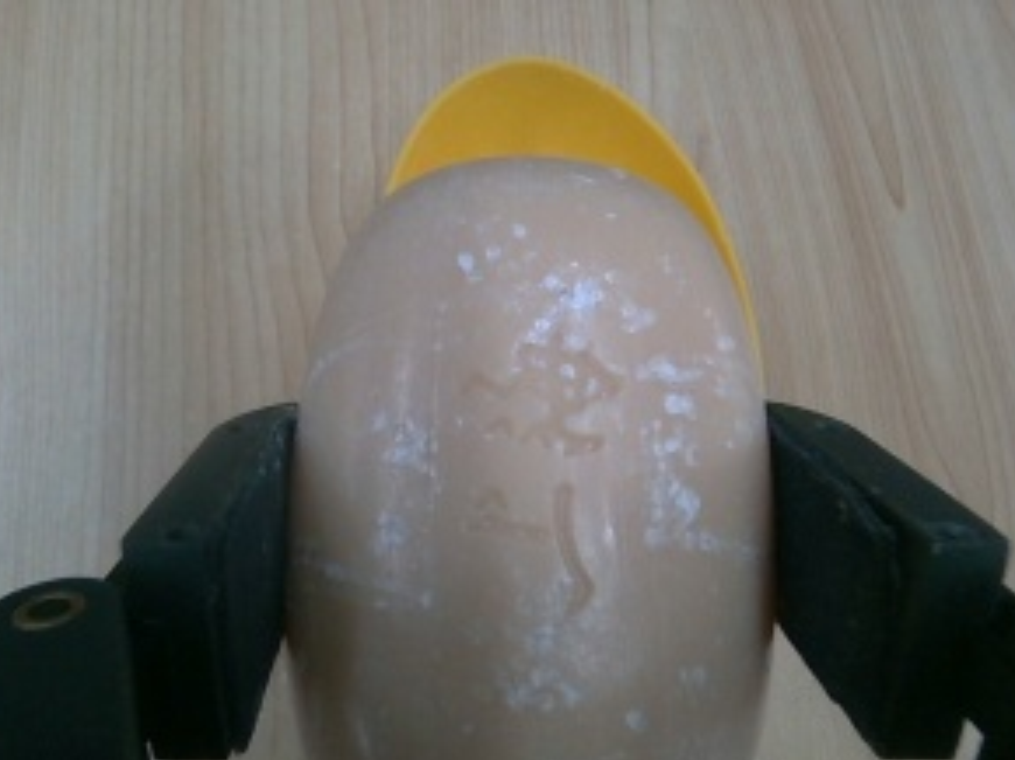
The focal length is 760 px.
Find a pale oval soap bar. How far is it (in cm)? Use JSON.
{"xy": [530, 607], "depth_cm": 6.7}
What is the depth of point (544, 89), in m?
0.17
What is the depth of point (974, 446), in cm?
20.9
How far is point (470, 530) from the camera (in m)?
0.07
